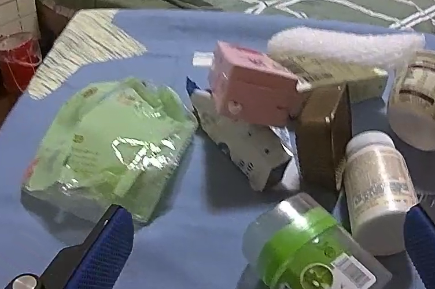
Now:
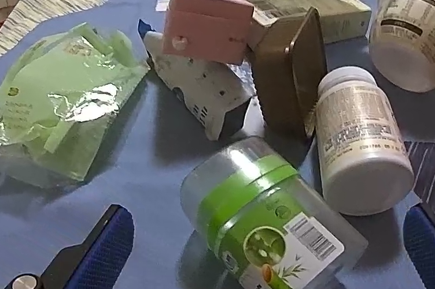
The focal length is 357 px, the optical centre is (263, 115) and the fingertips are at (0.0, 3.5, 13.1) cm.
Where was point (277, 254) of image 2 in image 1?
[327, 283]
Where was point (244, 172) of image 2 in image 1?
[298, 222]
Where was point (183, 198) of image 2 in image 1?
[245, 242]
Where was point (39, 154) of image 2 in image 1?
[108, 197]
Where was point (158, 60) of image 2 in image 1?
[204, 115]
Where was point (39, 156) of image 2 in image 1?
[107, 199]
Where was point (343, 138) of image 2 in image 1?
[370, 194]
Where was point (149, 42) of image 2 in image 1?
[197, 100]
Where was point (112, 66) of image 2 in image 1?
[162, 118]
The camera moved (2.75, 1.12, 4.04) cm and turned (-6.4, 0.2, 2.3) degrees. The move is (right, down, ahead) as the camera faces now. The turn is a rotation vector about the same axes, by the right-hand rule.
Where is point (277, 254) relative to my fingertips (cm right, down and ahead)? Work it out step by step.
Same point in image 1: (327, 283)
Lens distortion: too large to triangulate
Depth by eye ≈ 12.2 cm
Right of the camera ≈ 0.5 cm
Down from the camera ≈ 5.0 cm
Offset = (right, down, depth) - fingertips = (0.5, 5.0, 12.2) - (0.0, 3.5, 13.1) = (0.5, 1.5, -0.9) cm
Between the fingers? maybe
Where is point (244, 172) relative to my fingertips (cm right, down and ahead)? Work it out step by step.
Same point in image 1: (298, 222)
Lens distortion: small
Corrected for the turn = (298, 222) rotated by (6.4, -0.2, -2.3) degrees = (299, 178)
Disparity in x = 299 - 244 = 55 px
Pixels from centre = 299 - 263 = 36 px
Depth = (focal length · move right - pixels from centre · move ahead) / disparity = (357 · 2.75 - 36 · 4.04) / 55 = (981.75 - 145.44) / 55 = 836.31 / 55 = 15.2 cm
Right of the camera = (x - centre x) · depth / focal length = (244 - 263) · 15.2 / 357 = -0.8 cm
Down from the camera = (y - centre y) · depth / focal length = (172 - 115) · 15.2 / 357 = 2.4 cm
Offset = (right, down, depth) - fingertips = (-0.8, 2.4, 15.2) - (0.0, 3.5, 13.1) = (-0.8, -1.1, 2.1) cm
Between the fingers? no
